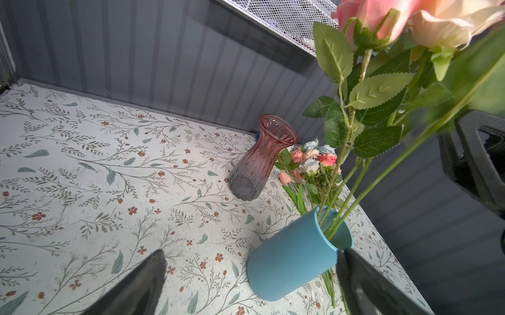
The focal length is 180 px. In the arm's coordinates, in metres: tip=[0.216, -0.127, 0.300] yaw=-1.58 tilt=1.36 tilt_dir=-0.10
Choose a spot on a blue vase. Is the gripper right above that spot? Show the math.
Blue vase: pixel (297, 254)
Going straight down, the gripper lands: below the image
Gap right in the image ≈ 0.137 m
Gap up in the image ≈ 0.080 m
Image right, in the arm's axes = (cos(yaw), sin(yaw)) = (cos(-1.58), sin(-1.58)) = (-0.009, -1.000)
Image up, in the arm's axes = (-sin(yaw), cos(yaw)) = (1.000, -0.009)
Move = gap right · image right + gap up · image up = 0.137 · (-0.009, -1.000) + 0.080 · (1.000, -0.009) = (0.079, -0.138) m
New position = tip + move = (0.216, -0.127) + (0.079, -0.138) = (0.295, -0.265) m
Distance to move = √(0.079² + (-0.138)²) = 0.159 m
Lined up (within 0.02 m)? 0.159 ≥ 0.02, so no
